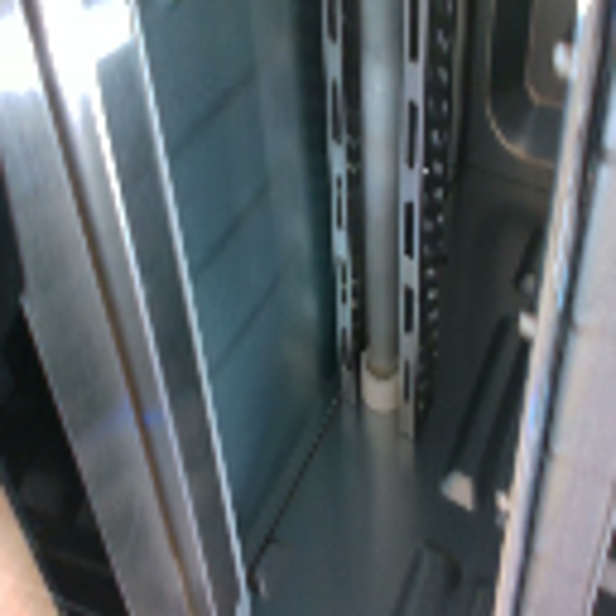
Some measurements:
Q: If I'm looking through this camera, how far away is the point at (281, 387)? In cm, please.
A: 18.9 centimeters, roughly.
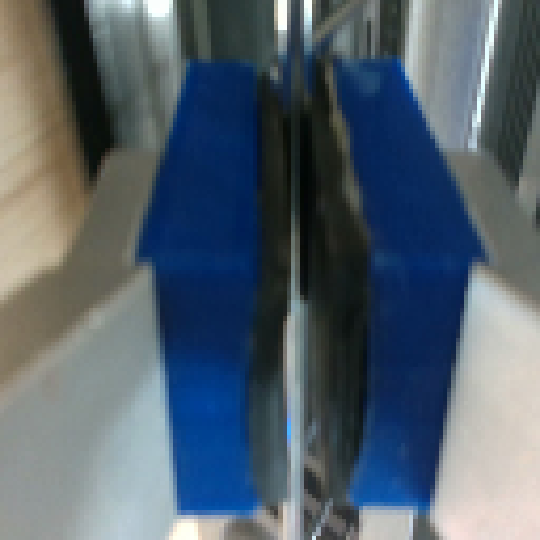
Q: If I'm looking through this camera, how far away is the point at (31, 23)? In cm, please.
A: 13.7 centimeters, roughly.
